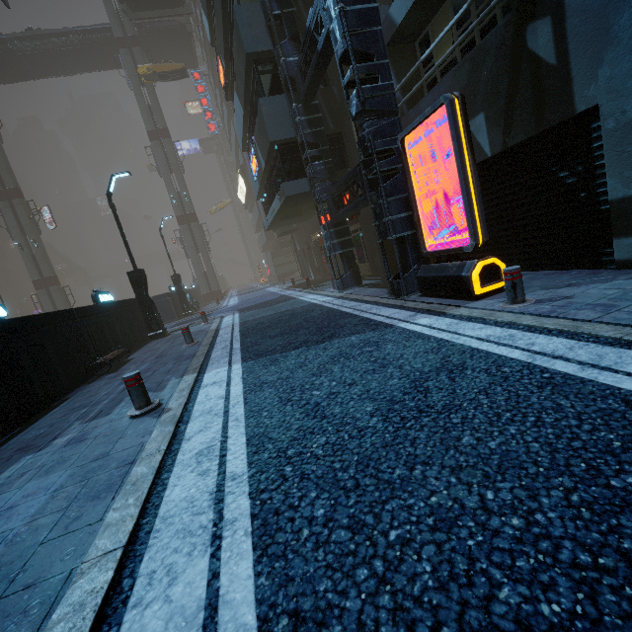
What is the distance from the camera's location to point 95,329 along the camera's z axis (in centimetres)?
973

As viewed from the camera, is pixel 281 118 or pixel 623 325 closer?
pixel 623 325

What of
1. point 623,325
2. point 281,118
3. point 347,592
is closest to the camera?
point 347,592

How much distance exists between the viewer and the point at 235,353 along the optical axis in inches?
273

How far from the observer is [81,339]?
28.8 feet

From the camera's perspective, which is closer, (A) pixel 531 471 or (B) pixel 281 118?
(A) pixel 531 471

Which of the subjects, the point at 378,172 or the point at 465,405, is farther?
the point at 378,172

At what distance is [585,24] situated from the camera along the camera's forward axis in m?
4.50

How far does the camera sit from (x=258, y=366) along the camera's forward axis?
5.40 meters

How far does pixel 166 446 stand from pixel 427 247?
6162mm

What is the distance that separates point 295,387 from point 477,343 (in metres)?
2.30

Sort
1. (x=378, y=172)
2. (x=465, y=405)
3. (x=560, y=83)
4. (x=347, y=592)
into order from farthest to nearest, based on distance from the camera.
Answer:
(x=378, y=172), (x=560, y=83), (x=465, y=405), (x=347, y=592)

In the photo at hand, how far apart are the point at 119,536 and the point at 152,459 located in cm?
100

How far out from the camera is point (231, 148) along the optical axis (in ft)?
148

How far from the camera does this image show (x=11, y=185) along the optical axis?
31203mm

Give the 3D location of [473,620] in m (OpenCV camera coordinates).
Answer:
(0.61, 1.18, 1.22)

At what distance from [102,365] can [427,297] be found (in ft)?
30.7

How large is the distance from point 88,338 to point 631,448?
1116 centimetres

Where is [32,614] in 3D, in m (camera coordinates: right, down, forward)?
(-1.61, 1.70, 1.80)

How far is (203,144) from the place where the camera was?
2458 inches

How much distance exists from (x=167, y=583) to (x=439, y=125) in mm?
9308

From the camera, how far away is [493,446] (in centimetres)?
209

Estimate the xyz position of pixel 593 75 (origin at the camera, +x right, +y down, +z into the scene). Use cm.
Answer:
(403, -348, 458)
